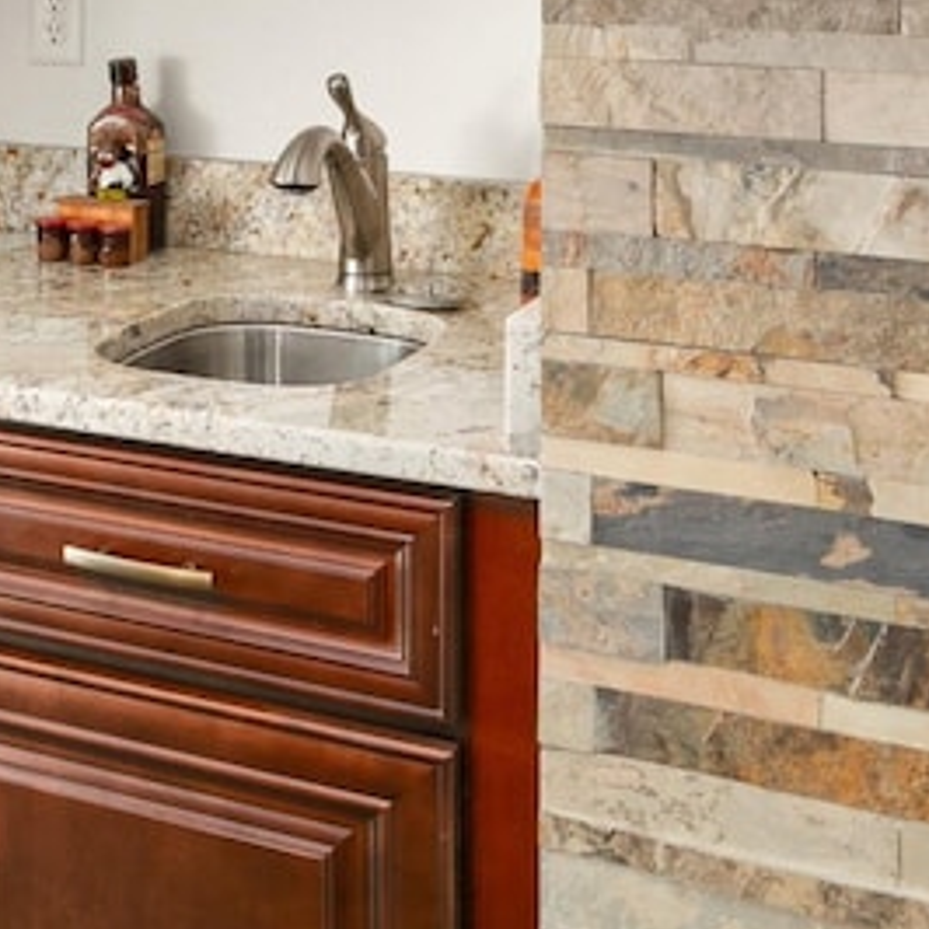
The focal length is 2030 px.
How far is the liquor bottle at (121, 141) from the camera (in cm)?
234.6
